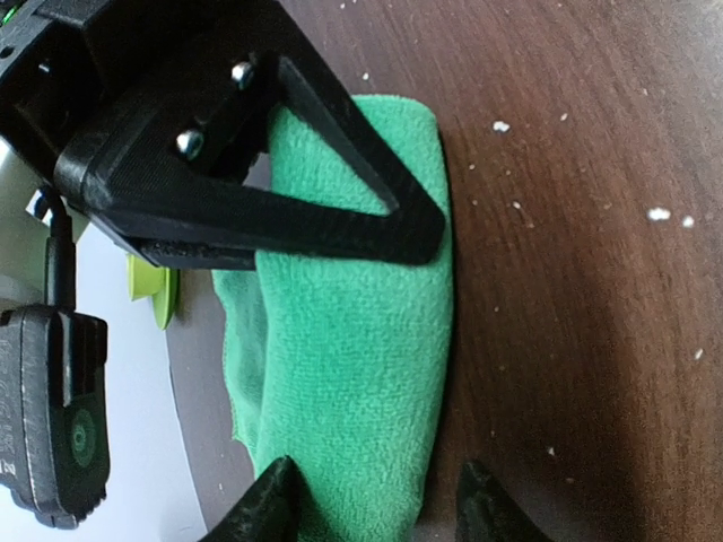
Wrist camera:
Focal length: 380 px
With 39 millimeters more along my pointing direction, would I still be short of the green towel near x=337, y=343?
Nope
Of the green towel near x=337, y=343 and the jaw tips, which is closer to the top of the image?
The green towel near x=337, y=343
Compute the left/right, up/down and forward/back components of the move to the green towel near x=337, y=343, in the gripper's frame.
Left: 10 millimeters; up: 34 millimeters; forward: 16 millimeters
